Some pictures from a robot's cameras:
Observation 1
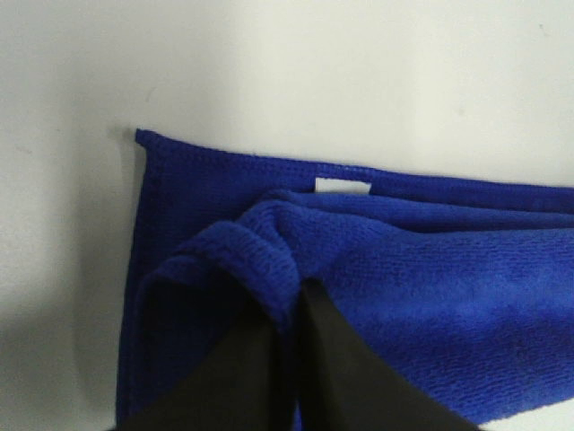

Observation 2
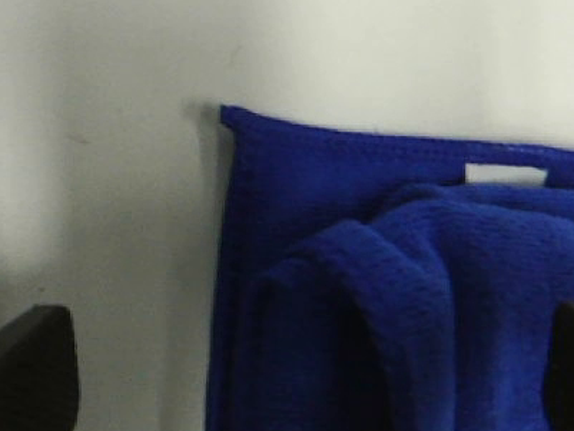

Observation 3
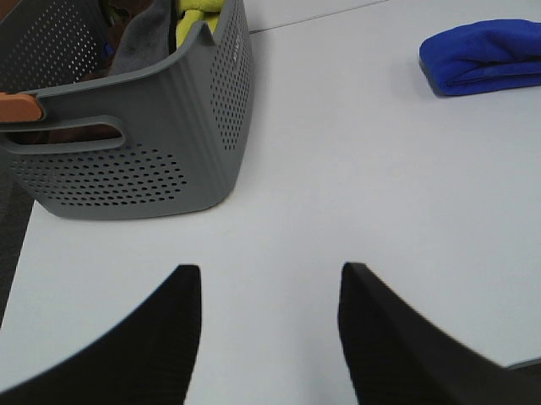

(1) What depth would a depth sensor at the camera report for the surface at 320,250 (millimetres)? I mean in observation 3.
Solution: 413
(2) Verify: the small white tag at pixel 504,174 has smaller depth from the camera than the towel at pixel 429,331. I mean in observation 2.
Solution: no
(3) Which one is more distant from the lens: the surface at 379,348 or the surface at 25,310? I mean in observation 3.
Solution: surface at 25,310
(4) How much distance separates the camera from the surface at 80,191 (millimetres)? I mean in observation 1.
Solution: 131
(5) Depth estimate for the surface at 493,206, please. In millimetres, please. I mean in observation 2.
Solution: 157
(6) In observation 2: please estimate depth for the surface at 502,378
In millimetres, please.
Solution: 142
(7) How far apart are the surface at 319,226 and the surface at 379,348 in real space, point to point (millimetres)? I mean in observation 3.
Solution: 344
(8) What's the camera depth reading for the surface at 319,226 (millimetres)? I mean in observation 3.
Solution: 430
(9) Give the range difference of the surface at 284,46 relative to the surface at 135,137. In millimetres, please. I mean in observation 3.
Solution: 291
